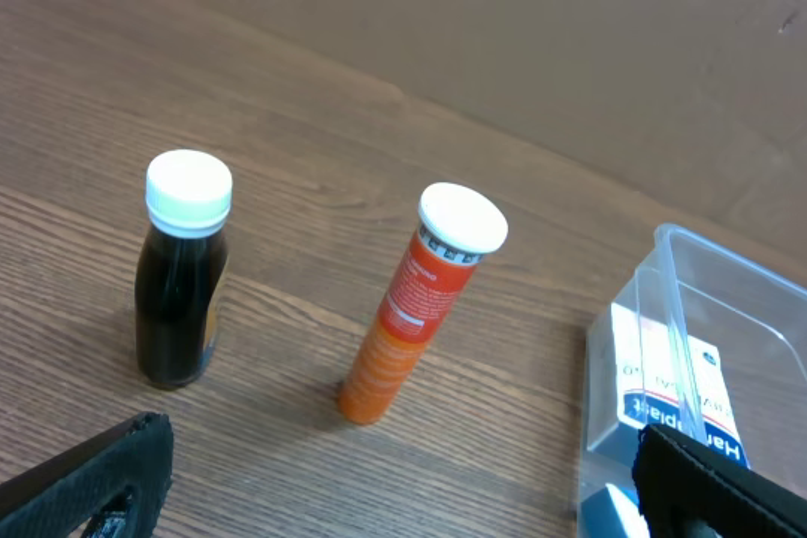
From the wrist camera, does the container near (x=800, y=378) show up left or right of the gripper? right
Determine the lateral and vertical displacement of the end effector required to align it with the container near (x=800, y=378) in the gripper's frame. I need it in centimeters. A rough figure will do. right: 26 centimeters / down: 13 centimeters
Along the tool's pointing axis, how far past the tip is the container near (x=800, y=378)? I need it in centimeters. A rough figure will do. 18 centimeters
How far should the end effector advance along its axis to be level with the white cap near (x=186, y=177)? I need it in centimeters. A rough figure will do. 10 centimeters
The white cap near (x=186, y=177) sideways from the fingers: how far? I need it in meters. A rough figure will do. left: 0.08 meters
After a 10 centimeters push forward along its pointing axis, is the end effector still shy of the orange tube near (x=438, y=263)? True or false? false
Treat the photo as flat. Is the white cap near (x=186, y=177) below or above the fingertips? above
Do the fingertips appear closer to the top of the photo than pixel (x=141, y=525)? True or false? true
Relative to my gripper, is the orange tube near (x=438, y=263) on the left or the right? right
